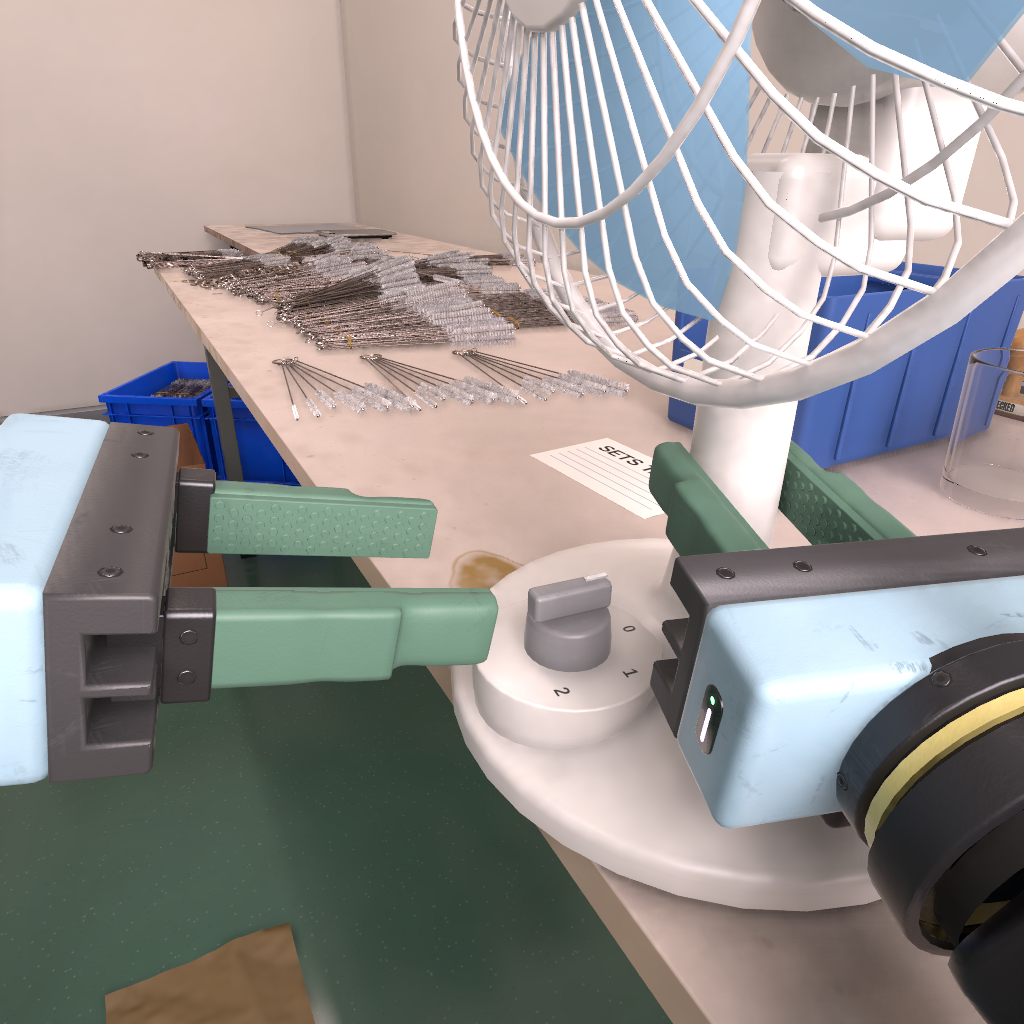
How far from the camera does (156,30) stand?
7.572ft

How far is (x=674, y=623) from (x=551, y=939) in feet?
3.011

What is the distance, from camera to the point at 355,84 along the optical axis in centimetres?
254.4

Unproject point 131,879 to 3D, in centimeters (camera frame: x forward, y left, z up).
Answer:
(100.5, 54.0, -52.2)

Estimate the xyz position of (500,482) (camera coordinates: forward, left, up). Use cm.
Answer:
(48.9, 0.8, 2.0)

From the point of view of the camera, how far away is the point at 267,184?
2634 millimetres

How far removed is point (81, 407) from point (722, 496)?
2936 millimetres

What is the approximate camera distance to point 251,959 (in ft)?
2.959

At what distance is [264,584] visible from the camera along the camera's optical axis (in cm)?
171.8

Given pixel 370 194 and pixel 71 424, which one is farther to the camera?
pixel 370 194

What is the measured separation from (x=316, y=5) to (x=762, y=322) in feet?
9.687

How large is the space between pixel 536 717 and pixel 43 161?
2839 mm

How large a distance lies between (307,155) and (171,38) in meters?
0.530

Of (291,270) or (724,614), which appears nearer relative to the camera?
(724,614)

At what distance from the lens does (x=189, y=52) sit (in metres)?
2.371

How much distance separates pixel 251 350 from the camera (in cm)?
82.8

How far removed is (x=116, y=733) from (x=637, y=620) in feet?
0.597

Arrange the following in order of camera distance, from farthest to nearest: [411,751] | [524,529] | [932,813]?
[411,751]
[524,529]
[932,813]

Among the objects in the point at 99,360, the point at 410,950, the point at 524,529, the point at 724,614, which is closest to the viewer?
the point at 724,614

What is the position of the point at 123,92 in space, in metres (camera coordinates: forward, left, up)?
(2.329, 1.278, 1.380)

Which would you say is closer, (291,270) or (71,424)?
(71,424)

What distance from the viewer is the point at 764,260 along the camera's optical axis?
0.697 feet

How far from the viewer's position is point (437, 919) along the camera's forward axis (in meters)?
0.958
